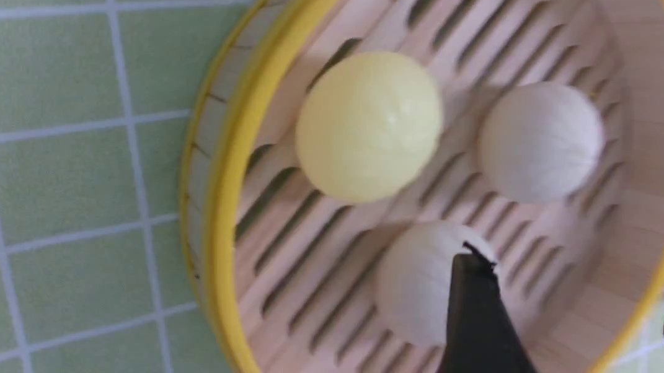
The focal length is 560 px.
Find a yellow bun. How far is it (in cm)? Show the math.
Location: (369, 122)
Edge pixels: (368, 52), (368, 201)
Apparent size = 201 - 52 = 149 px
Actual size ≈ 5.8 cm
Depth = focal length * actual size / apparent size = 560 * 5.8 / 149 = 21.8 cm
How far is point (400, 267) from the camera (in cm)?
24.3
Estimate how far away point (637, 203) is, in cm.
28.4
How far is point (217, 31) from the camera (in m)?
0.217
